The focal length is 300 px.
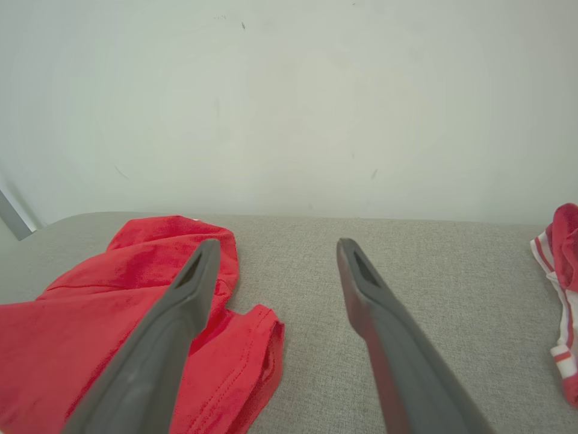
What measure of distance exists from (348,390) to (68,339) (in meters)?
0.20

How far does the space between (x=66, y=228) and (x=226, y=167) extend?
0.30 metres

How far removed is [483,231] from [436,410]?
321 millimetres

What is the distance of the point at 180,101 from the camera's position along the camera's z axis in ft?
1.74

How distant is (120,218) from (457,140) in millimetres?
551

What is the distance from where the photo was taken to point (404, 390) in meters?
0.06

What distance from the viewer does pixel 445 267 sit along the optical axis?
263mm

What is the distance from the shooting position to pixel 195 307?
8.1 centimetres

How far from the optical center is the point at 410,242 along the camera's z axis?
12.14 inches

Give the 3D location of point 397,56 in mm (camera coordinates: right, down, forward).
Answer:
(142, -210, 391)

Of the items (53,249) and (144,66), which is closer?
(53,249)

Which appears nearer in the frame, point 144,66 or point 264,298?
point 264,298

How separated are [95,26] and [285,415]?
0.66 metres

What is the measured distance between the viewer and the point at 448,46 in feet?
1.20

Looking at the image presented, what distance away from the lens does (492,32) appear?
0.34 metres

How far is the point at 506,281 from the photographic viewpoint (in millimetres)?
237

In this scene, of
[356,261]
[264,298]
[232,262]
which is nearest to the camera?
[356,261]

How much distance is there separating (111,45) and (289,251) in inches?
19.78

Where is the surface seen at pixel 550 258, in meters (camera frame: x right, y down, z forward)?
(0.221, 0.035, 0.236)

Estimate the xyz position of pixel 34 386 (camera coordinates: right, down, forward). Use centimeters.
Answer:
(-16.2, 10.7, 16.9)

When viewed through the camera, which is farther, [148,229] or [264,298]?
[148,229]

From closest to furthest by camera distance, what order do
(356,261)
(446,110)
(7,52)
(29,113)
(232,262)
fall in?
(356,261)
(232,262)
(446,110)
(7,52)
(29,113)

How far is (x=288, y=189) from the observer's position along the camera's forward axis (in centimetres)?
54.7
